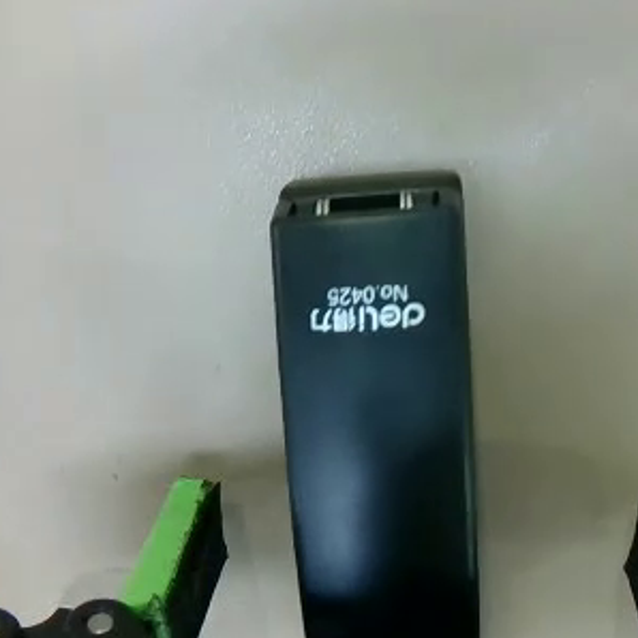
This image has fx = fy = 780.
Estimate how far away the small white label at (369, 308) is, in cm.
11.9
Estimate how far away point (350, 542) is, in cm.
12.7
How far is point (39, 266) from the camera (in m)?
0.15
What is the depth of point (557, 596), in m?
0.15
